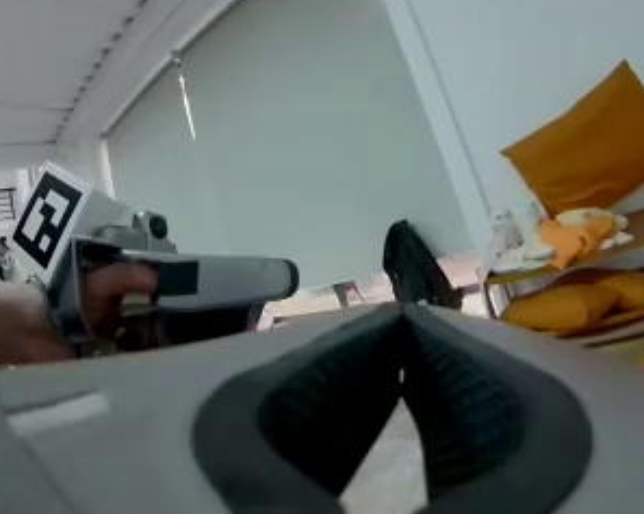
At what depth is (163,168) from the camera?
9.070 feet

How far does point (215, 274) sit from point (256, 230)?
6.775ft

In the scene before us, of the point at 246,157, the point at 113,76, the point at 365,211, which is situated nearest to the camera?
the point at 365,211

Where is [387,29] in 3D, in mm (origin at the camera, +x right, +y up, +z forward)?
(276, 1077, 1293)

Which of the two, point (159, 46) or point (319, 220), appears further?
point (159, 46)

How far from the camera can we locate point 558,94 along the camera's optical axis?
0.858 meters

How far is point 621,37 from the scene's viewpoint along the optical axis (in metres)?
0.642

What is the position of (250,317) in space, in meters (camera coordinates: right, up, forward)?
(-0.048, -0.041, 0.234)

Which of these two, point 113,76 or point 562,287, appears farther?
point 113,76

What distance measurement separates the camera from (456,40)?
1.006 meters

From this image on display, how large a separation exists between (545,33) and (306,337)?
1315mm

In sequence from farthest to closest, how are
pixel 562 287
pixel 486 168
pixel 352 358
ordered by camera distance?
1. pixel 486 168
2. pixel 562 287
3. pixel 352 358

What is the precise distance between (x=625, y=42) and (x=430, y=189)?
1034 millimetres

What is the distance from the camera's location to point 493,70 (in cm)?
96.7

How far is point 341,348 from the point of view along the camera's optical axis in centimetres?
9.8

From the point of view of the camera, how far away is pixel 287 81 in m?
1.735

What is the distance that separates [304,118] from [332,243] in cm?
72.4

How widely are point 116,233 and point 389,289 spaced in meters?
1.773

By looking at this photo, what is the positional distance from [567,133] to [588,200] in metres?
0.249

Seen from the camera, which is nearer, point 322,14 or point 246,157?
point 322,14

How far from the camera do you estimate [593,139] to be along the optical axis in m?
0.775

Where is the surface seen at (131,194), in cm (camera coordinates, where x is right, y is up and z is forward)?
(-197.2, 52.8, 328.3)

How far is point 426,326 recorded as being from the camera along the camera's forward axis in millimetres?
108
